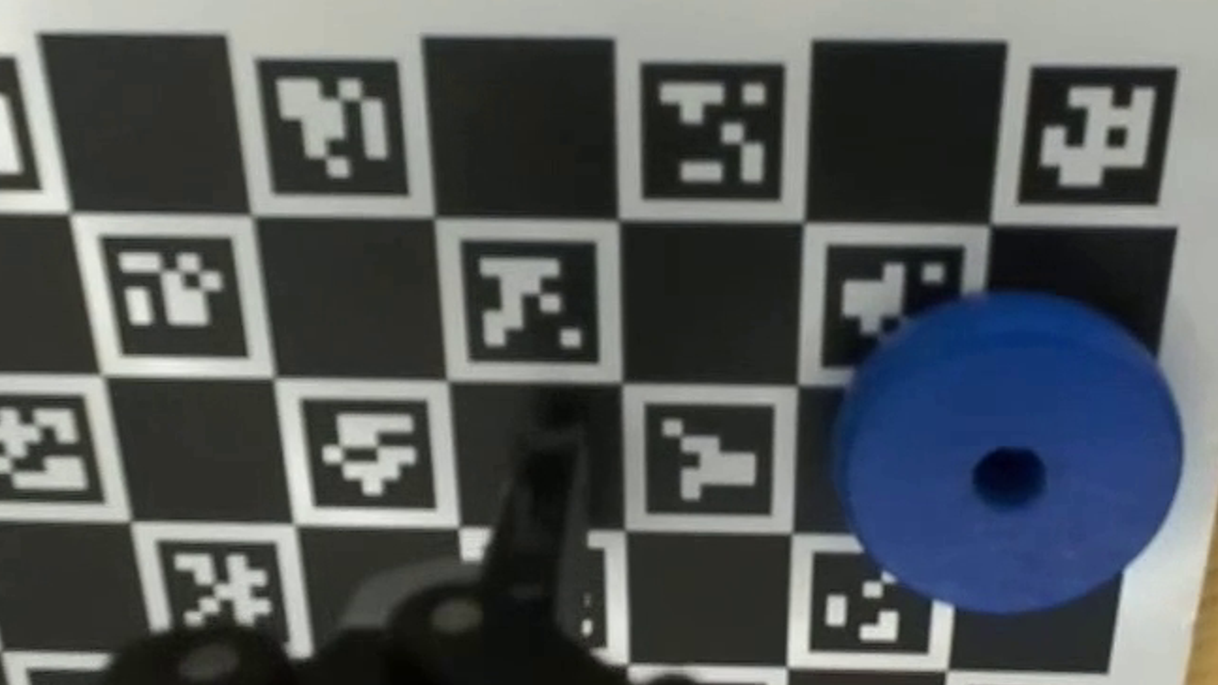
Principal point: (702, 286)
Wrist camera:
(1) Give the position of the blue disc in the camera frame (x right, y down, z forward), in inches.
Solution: [1.3, 0.6, 5.8]
